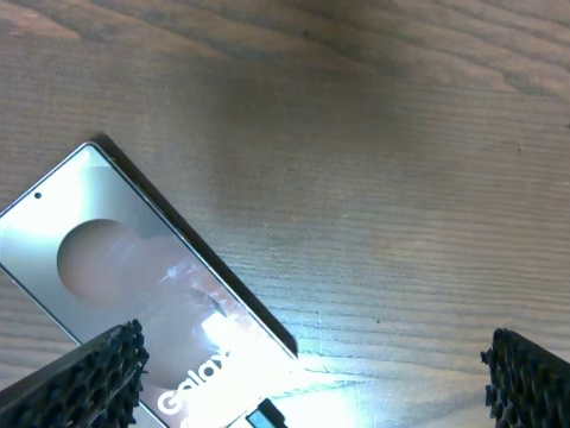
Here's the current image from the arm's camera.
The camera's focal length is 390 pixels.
What is the forward (approach-axis) distance from the jaw tips to the phone in centimeters?
Approx. 10.0 centimeters
Estimate the left/right move needed to align the gripper with the phone. (Unit: centimeters)
12.0 centimeters left
